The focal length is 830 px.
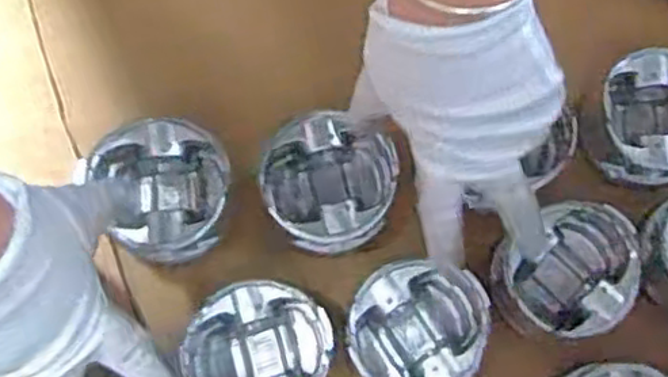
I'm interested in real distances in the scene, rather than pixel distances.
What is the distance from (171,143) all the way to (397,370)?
0.20 meters

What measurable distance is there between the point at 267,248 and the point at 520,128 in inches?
9.21

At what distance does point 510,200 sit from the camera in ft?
1.42

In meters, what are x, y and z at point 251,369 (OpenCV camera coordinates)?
(-0.050, 0.114, 0.531)

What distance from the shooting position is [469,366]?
1.607ft

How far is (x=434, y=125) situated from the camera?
1.319 feet

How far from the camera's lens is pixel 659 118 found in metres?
0.57

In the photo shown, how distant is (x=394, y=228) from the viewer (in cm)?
58.6

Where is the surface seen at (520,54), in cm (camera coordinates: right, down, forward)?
(9.1, -6.4, 39.3)

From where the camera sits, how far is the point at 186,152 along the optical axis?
536 mm

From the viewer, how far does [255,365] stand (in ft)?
1.75

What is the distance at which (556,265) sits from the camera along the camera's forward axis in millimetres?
545

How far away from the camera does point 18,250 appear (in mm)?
365

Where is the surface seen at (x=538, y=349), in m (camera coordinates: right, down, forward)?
(0.143, 0.112, 0.566)
